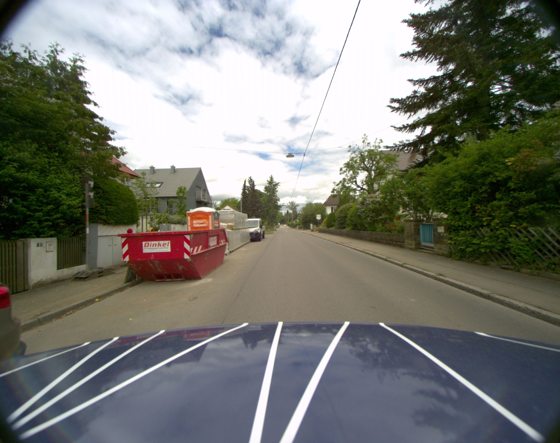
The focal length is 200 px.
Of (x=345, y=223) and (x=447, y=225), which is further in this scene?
(x=345, y=223)

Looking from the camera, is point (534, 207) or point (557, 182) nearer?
point (557, 182)

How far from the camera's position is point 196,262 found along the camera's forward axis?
5342 millimetres

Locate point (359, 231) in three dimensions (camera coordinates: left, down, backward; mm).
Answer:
(-6833, 712, -17121)

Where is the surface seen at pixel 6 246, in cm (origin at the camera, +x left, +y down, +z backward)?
(666, 54, -476)

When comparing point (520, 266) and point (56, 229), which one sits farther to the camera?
point (56, 229)

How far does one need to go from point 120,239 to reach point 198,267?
4264 mm

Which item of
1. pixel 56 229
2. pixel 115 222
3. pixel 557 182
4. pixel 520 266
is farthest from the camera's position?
pixel 115 222

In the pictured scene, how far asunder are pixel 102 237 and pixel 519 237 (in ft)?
40.0

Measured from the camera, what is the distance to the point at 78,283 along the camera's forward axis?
5269mm

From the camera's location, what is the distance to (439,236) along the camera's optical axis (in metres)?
7.31

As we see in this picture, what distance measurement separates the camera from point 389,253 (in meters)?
9.23

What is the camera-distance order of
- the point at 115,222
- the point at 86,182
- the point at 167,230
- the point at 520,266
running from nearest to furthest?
the point at 520,266 < the point at 86,182 < the point at 115,222 < the point at 167,230

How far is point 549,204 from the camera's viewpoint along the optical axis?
5.10m

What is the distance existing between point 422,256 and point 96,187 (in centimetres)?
1233

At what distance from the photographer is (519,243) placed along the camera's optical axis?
193 inches

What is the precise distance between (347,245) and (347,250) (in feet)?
5.33

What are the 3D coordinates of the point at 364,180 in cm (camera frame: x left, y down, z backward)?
(-940, -483, -2217)

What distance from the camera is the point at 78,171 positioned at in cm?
607

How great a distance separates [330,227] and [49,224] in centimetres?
2629

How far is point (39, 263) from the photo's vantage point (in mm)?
4839

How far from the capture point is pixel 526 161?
175 inches

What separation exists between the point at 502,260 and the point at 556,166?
2.47m
